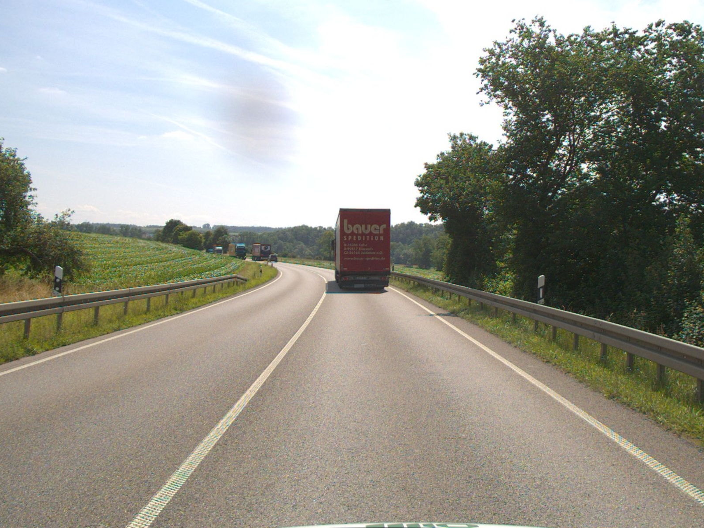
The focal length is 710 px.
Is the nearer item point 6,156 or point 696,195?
point 696,195

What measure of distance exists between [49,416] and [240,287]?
27869 millimetres

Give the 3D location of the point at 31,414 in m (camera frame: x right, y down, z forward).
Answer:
(-3.19, 1.43, 7.24)

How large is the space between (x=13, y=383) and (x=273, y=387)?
3295mm

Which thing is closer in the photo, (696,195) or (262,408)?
(262,408)

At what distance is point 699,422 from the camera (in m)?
6.44

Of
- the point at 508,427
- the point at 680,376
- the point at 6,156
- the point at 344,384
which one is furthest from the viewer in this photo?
the point at 6,156

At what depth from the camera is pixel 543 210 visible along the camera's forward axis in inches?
847

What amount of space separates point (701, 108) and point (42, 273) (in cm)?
3197

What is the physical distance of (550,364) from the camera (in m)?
10.6

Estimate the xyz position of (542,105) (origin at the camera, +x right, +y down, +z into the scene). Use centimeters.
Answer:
(603, -480, 2225)

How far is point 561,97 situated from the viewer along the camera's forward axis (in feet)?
74.5

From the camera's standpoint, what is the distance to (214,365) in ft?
34.5

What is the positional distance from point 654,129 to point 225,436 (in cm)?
1917

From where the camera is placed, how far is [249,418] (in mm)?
6943

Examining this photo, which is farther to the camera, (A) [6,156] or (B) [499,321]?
(A) [6,156]

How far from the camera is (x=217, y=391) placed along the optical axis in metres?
8.39

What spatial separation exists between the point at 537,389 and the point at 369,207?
2651 centimetres

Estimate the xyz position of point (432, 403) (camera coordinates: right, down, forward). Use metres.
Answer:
(0.87, 1.43, 7.63)

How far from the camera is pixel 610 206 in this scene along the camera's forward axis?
66.3 feet

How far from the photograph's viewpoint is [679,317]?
50.9 ft

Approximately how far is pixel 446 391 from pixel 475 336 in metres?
6.42

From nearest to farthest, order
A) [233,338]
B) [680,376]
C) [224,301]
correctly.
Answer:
[680,376] < [233,338] < [224,301]
